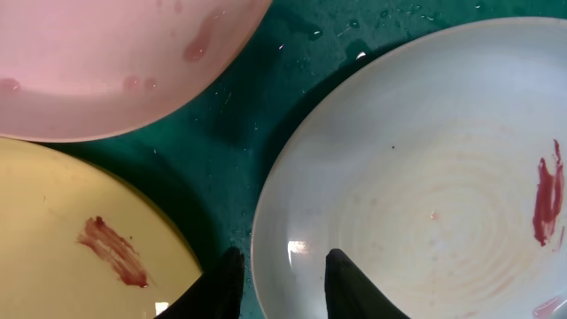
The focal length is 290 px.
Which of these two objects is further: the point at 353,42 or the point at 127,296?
the point at 127,296

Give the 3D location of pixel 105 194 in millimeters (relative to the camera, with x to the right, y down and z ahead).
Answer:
(-80, 15, 128)

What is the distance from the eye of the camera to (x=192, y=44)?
11.1cm

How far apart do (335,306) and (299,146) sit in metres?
0.063

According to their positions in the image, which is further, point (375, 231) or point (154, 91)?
point (375, 231)

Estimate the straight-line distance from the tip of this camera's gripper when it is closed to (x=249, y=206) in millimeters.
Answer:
46

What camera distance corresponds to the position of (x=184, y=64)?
0.111 m

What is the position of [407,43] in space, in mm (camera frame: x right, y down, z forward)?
(49, -47, 115)

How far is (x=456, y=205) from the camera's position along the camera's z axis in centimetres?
13.3

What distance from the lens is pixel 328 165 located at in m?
0.127

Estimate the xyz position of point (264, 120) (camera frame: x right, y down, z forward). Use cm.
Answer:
(-0.9, -1.7, 12.4)

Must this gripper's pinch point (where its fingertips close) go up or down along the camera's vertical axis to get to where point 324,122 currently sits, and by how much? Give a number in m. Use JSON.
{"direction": "up", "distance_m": 0.049}

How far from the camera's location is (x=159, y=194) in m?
0.134

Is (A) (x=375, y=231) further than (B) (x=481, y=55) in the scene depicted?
Yes

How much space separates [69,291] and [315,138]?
0.142 m

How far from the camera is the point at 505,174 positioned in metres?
0.129

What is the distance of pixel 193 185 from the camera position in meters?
0.133

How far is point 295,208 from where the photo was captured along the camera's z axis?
0.132 meters

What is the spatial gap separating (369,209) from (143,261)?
11.1cm

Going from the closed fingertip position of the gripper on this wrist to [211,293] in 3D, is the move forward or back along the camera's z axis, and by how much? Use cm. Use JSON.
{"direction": "back", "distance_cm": 3.1}

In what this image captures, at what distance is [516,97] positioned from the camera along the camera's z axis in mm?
118

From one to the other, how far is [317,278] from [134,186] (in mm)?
99

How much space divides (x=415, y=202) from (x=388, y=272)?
3.9cm

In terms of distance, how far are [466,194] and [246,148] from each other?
10.3cm

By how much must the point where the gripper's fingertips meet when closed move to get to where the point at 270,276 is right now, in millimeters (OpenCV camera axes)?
(-6, 21, 40)
